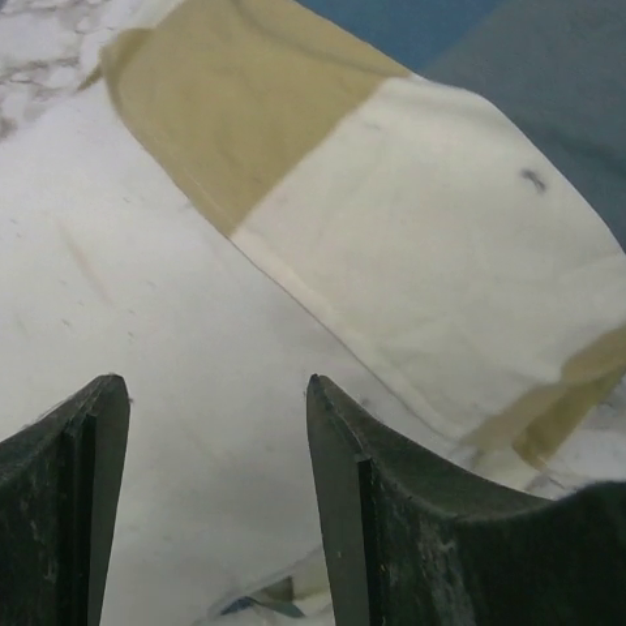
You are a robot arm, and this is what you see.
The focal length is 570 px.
Distance from the end of the fingers to the pillow seen at 498,208, please. Answer in a sentence. Answer: Right now, the pillow seen at 498,208 is 4.9 inches from the gripper tips.
